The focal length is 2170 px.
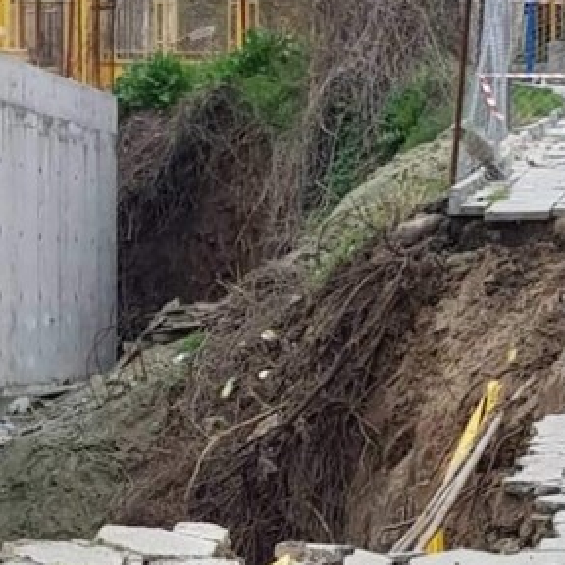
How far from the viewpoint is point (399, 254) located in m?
14.1

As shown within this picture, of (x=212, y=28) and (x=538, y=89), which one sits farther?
(x=212, y=28)

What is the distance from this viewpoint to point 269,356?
47.2 feet

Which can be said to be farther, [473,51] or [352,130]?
[352,130]

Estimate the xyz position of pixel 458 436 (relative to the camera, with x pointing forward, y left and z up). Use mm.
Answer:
(12157, -984, -863)

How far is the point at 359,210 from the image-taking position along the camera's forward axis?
1594cm

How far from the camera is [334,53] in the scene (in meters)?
21.0

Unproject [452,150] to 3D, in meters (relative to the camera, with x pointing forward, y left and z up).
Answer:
(15.59, -1.22, 0.95)

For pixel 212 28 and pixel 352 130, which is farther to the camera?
pixel 212 28

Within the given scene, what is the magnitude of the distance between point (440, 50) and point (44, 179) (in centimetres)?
435

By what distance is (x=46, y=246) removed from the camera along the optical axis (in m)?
18.9

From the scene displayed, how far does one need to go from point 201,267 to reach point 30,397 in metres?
5.79

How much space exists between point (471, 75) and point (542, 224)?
2645 mm

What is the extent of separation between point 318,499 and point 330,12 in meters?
8.94

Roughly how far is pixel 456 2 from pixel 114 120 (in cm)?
386

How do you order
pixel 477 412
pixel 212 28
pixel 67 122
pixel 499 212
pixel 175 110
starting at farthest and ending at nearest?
pixel 212 28 → pixel 175 110 → pixel 67 122 → pixel 499 212 → pixel 477 412

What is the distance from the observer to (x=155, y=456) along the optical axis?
14.8 m

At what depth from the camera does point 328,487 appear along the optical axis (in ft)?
42.7

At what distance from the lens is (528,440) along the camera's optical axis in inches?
409

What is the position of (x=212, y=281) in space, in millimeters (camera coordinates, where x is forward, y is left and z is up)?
(23020, 738, 11)

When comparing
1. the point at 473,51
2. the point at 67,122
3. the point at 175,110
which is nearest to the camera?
the point at 473,51

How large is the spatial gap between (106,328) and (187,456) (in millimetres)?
8325

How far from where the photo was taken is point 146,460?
15034 mm
